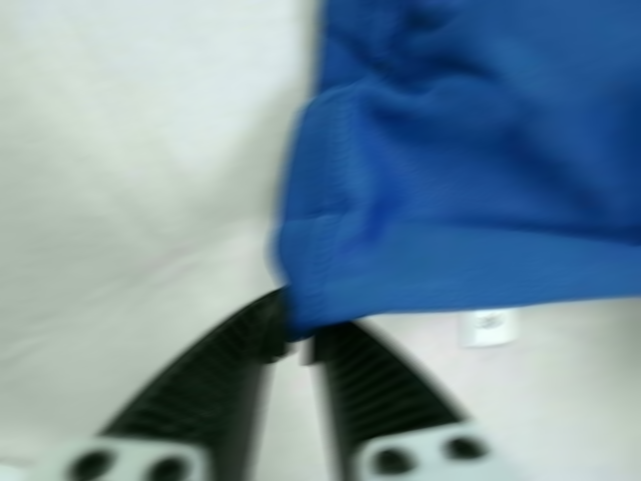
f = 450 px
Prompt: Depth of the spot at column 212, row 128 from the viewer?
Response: 156 mm

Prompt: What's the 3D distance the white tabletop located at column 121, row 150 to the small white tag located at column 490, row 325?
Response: 151 mm

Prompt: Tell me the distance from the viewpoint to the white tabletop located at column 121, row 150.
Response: 160 mm

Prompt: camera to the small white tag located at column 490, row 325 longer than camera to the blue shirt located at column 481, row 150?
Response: yes

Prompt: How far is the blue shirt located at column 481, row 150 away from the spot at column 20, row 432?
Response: 230 mm

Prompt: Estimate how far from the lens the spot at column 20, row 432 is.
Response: 205 mm

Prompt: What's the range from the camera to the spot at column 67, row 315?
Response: 184 mm

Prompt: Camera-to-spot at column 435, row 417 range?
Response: 84 mm

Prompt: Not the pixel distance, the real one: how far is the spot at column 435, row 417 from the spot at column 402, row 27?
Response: 111 mm

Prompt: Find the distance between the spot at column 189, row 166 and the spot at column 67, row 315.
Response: 83 mm

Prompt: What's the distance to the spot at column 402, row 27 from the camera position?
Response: 138 mm

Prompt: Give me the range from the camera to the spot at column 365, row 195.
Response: 141 mm

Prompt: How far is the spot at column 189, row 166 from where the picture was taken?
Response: 161 mm

